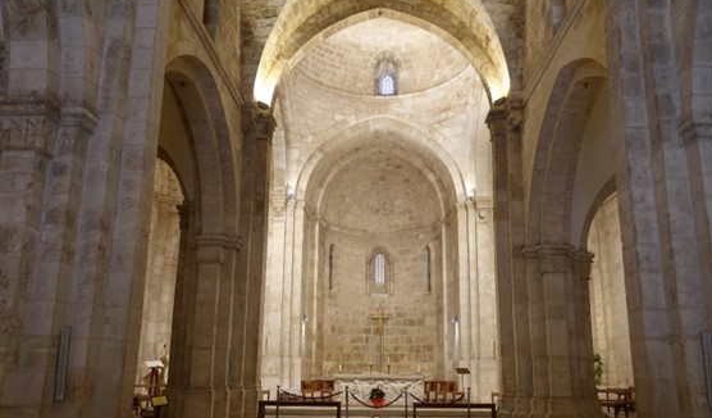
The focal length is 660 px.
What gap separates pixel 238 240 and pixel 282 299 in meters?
10.1

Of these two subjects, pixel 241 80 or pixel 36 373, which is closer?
pixel 36 373

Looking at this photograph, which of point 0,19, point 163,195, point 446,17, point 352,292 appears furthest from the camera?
point 352,292

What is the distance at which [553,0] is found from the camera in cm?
1335

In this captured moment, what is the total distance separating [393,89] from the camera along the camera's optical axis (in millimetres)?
26722

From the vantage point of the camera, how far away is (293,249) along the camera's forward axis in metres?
25.4

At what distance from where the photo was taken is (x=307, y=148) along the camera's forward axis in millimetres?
25924

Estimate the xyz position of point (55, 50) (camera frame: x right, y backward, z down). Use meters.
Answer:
(-3.64, -7.98, -1.92)

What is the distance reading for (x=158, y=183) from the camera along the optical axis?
22522 mm

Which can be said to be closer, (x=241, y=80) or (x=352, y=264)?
(x=241, y=80)

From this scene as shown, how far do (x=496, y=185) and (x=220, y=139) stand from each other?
6668 millimetres

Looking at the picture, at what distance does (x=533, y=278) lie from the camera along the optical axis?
47.6 feet

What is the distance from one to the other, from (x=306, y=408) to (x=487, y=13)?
39.5 feet

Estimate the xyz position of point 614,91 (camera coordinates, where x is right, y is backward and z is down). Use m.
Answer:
(3.36, -8.49, -1.52)

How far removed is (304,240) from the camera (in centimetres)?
2627

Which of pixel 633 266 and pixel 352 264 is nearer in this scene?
pixel 633 266

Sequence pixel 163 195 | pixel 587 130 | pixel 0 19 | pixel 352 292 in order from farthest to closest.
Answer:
pixel 352 292, pixel 163 195, pixel 587 130, pixel 0 19

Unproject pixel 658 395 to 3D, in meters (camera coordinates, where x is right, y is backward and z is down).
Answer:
(3.43, -7.38, 2.11)

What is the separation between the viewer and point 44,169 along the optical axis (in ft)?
25.1

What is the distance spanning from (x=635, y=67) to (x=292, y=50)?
36.0 feet

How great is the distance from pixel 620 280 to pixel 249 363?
13670mm

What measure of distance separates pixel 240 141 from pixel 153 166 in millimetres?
7296

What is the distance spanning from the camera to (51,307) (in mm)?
7294
